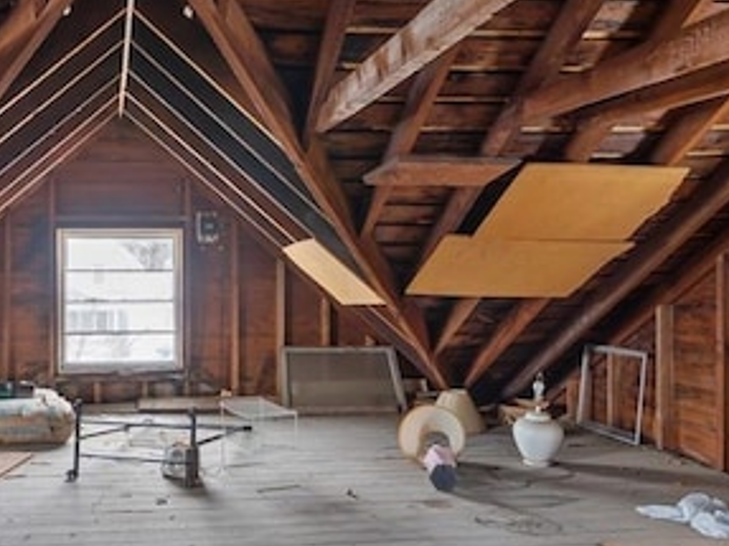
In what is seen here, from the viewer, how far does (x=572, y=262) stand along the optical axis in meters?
5.11

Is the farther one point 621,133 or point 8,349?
point 8,349

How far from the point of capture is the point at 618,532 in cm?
404

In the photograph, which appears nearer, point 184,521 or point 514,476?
point 184,521

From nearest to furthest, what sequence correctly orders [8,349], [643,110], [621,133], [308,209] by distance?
[643,110] → [621,133] → [308,209] → [8,349]

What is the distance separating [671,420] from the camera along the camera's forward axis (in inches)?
235

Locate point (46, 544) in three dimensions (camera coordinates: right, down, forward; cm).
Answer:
(-150, 129, 324)

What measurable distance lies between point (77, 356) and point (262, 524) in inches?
148

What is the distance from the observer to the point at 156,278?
7.05m

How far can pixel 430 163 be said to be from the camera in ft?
12.6

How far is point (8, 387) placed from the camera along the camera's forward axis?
547 centimetres

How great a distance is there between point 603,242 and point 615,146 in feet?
2.53

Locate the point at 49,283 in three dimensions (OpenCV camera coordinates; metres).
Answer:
(-3.01, 0.10, 6.59)

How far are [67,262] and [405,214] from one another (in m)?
3.65

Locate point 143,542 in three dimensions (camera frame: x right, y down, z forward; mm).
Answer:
(-1066, 1302, 3399)

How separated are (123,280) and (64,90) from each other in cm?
298

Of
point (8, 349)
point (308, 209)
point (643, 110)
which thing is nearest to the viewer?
point (643, 110)

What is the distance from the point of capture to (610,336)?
6446mm

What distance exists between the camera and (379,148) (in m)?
4.17

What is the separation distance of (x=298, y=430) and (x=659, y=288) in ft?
9.45

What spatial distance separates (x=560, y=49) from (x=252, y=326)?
453cm

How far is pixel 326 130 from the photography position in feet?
12.4

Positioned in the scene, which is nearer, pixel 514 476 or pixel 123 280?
pixel 514 476
